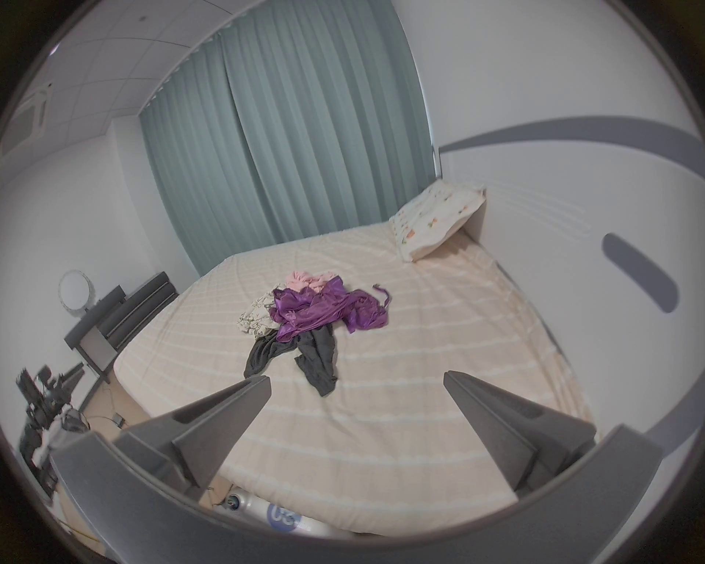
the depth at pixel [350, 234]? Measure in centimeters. It's roughly 129.2 cm from the lens.
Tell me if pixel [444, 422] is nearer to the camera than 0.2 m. No
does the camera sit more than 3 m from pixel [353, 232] No
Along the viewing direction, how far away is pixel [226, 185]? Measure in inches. It's roughly 66.7 in from the lens.
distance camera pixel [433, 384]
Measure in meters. Depth: 0.338 m.
